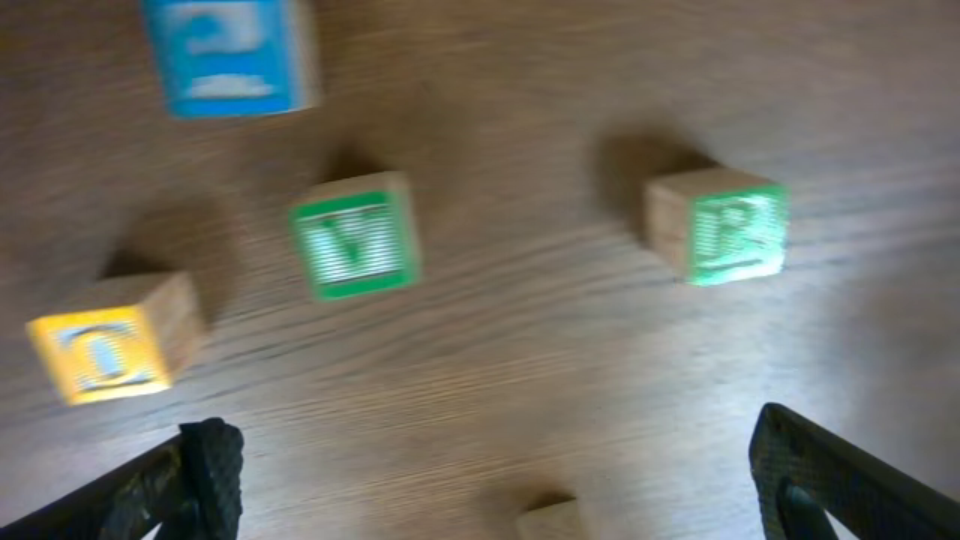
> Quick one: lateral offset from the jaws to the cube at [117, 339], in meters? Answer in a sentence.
To line the gripper up with the cube at [117, 339], it needs to move 0.110 meters to the left.
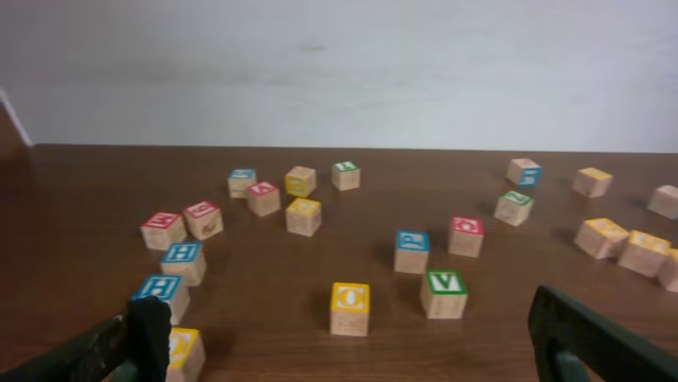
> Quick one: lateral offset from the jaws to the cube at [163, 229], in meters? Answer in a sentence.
To line the gripper up with the cube at [163, 229], it needs to move 0.192 meters to the left.
